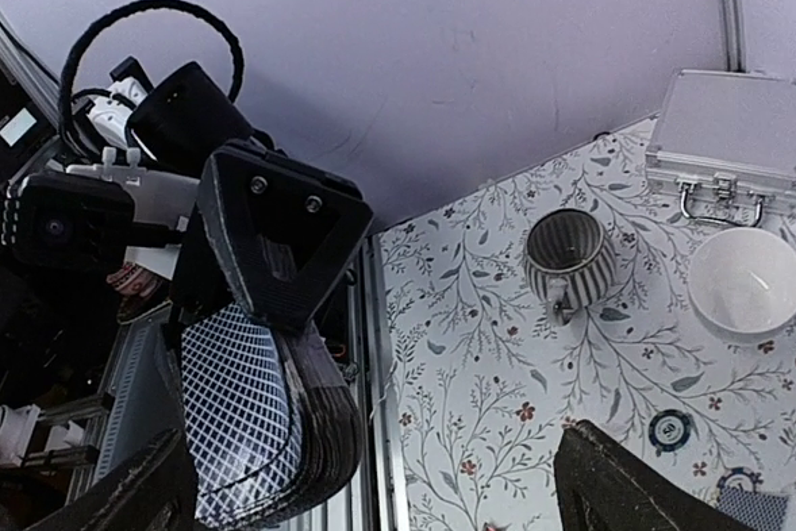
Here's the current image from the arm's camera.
Question: Is the white bowl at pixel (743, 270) positioned to the left or right of the gripper in this frame? Reply in plain English.
Answer: With the gripper as reference, the white bowl sits to the right.

Question: Report fingertip-to-striped mug range. [centimeters] Reply in plain English.
Answer: The striped mug sits 42.8 cm from the gripper's fingertips.

Question: how far in front of the tool tip is the white bowl, along the approach
[centimeters] Reply in plain English.
Answer: The forward offset of the white bowl from the gripper's fingertips along the tool axis is 22.6 cm.

